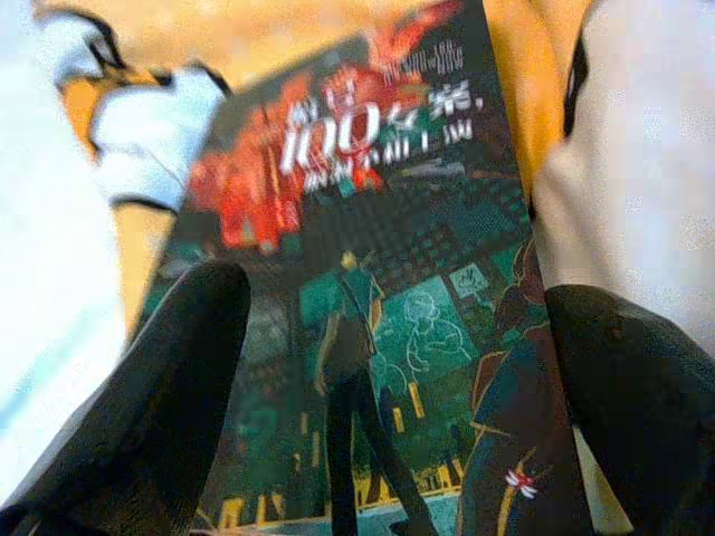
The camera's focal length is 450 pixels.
<question>Which is further off, the spot at (x=287, y=279) or the spot at (x=279, y=79)?</question>
<answer>spot at (x=279, y=79)</answer>
<question>Along the camera's optical axis, how much farther is the spot at (x=79, y=130) than the spot at (x=678, y=342), in centimeters? Number only.</question>
<answer>17.7</answer>
<question>Tell me which of the spot at (x=202, y=292) and the spot at (x=236, y=191) sits nearer to the lens.</question>
<answer>spot at (x=202, y=292)</answer>
<question>Check whether the distance from the camera to the spot at (x=444, y=336) is below 20 cm. True or false?</question>
<answer>True</answer>
<question>So how far is the spot at (x=444, y=336) from the spot at (x=202, y=292), in centimeters? Number only.</question>
<answer>5.6</answer>
<question>Determine the distance from the spot at (x=287, y=279) to the spot at (x=236, y=191). Measure in centimeters. Number only.</question>
<answer>5.4</answer>
